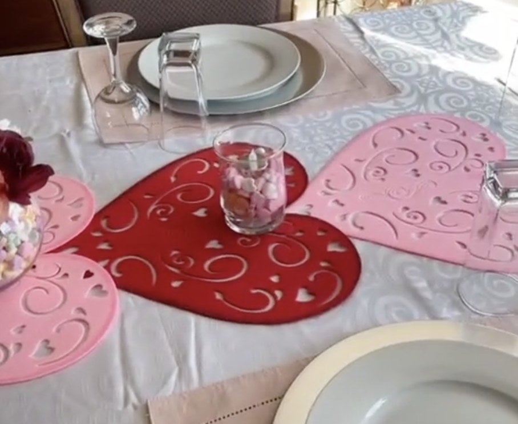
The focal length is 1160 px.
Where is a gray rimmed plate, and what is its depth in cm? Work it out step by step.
Location: (258, 103)
Edges: (152, 100), (324, 72)
Span in the image = √((324 − 152)² + (100 − 72)²) = 174 px
Real span ≈ 25.6 cm
Depth = focal length × real span ÷ span in the image = 1160 × 25.6 ÷ 174 = 170.7 cm
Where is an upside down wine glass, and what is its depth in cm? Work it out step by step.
Location: (118, 95)
Edges: (108, 13), (126, 145)
Span in the image = √((126 − 108)² + (145 − 13)²) = 133 px
Real span ≈ 18.7 cm
Depth = focal length × real span ÷ span in the image = 1160 × 18.7 ÷ 133 = 163.1 cm
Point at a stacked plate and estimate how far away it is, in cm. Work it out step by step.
Location: (239, 71)
Edges: (140, 76), (323, 64)
Span in the image = √((323 − 140)² + (76 − 64)²) = 183 px
Real span ≈ 27.4 cm
Depth = focal length × real span ÷ span in the image = 1160 × 27.4 ÷ 183 = 173.7 cm
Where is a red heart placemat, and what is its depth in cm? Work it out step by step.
Location: (214, 256)
Edges: (93, 222), (355, 281)
Span in the image = √((355 − 93)² + (281 − 222)²) = 269 px
Real span ≈ 32.5 cm
Depth = focal length × real span ÷ span in the image = 1160 × 32.5 ÷ 269 = 140.1 cm
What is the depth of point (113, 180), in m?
1.53
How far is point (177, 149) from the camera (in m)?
1.58
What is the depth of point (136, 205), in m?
1.48
